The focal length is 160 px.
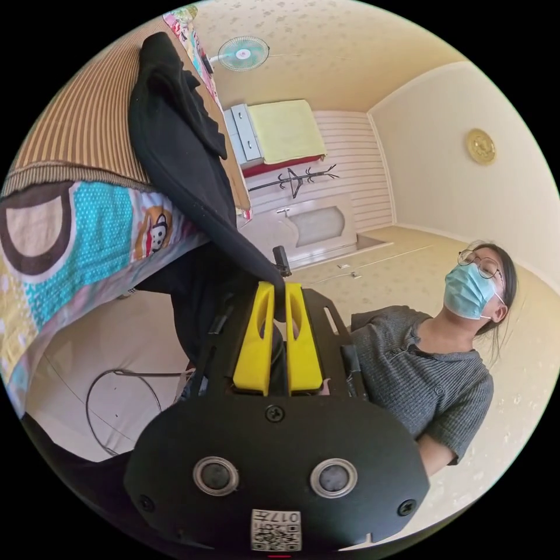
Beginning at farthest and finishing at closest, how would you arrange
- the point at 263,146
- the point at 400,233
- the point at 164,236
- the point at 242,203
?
the point at 400,233, the point at 263,146, the point at 242,203, the point at 164,236

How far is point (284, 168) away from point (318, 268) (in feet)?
5.494

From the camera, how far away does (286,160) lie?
74.95 inches

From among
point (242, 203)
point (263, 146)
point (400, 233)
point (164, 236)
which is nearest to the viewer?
point (164, 236)

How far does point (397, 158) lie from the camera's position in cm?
195.8

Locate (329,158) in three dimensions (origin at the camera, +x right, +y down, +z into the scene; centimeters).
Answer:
(81.6, -213.5, 223.1)

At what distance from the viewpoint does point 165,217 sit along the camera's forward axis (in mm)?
177

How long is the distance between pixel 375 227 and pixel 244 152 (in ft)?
8.693

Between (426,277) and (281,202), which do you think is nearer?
(426,277)

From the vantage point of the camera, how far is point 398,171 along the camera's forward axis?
6.889ft

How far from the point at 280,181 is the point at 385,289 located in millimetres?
2053

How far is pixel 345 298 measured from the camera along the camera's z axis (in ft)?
3.921

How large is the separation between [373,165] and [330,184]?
3.534 ft

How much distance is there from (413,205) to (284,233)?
240.5cm

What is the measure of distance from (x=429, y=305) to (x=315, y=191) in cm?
235.8

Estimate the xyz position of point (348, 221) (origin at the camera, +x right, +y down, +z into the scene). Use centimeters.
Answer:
(120.7, -115.4, 270.2)

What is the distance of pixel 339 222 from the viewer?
269.6 cm

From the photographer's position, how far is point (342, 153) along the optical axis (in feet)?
7.234

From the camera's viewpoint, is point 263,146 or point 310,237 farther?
point 310,237

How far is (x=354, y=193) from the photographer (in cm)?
251.6

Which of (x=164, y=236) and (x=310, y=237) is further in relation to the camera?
(x=310, y=237)

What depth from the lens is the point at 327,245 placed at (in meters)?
2.862

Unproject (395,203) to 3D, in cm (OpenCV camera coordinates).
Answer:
(226.4, -163.6, 258.0)
